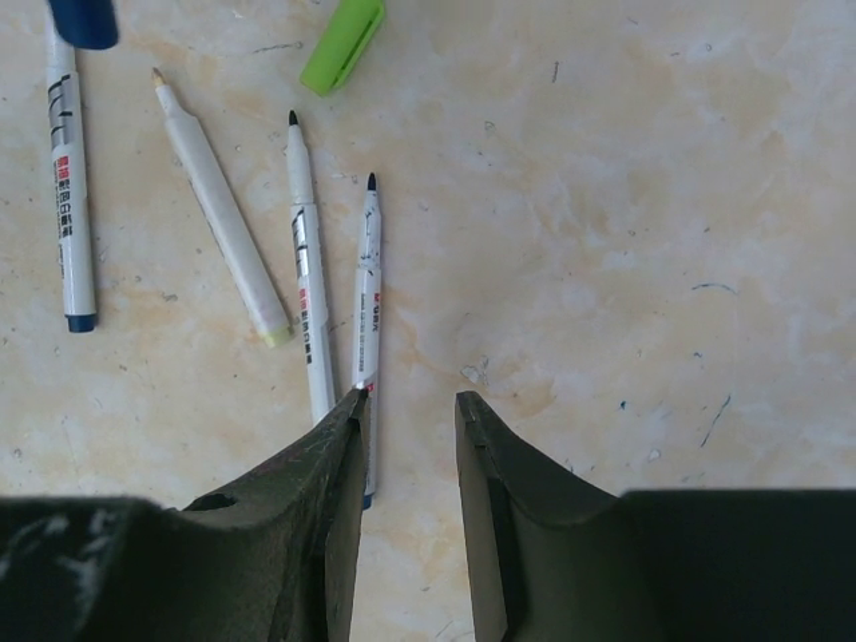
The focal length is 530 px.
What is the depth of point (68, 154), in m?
0.196
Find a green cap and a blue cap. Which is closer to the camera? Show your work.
Green cap: pixel (355, 20), depth ~ 18.4 cm
Blue cap: pixel (78, 321), depth ~ 20.7 cm
Compare the depths: 18.4 < 20.7
Closer to the camera: green cap
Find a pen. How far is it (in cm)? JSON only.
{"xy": [304, 214], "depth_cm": 19.8}
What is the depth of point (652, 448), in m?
0.218
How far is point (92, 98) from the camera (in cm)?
20.1
